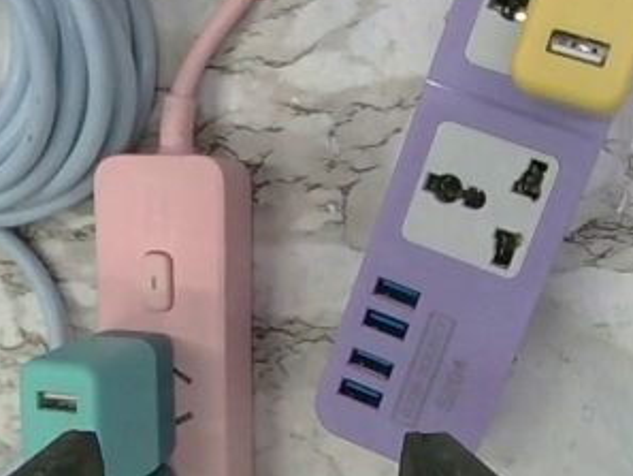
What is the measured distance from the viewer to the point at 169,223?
279mm

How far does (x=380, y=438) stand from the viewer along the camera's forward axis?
26.3 cm

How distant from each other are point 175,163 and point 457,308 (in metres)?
0.093

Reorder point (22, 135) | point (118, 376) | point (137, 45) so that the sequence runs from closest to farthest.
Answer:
point (118, 376) → point (22, 135) → point (137, 45)

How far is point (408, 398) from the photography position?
0.853ft

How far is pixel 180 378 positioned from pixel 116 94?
0.087m

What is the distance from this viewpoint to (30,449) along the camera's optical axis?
0.248m

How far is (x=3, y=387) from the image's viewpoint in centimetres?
33.5

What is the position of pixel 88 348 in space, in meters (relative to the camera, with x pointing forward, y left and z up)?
(0.257, 0.064, -0.031)

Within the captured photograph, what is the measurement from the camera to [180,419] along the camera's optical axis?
0.283 metres

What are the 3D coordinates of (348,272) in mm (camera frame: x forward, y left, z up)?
(293, -10, -11)

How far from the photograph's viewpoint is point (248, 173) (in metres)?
0.294

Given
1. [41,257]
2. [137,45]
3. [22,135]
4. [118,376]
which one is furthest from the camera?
[41,257]

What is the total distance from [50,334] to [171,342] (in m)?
0.060

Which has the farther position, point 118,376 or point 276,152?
point 276,152

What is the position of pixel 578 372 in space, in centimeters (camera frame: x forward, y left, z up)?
(27.5, -7.8, -4.0)

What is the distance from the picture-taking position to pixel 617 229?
0.269 meters

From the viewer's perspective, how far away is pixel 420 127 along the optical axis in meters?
0.253

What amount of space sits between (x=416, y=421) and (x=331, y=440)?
0.049m

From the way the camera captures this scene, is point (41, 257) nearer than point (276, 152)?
No

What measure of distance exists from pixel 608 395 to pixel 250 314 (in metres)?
0.112

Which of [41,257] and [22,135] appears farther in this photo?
[41,257]

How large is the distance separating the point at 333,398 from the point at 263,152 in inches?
3.26
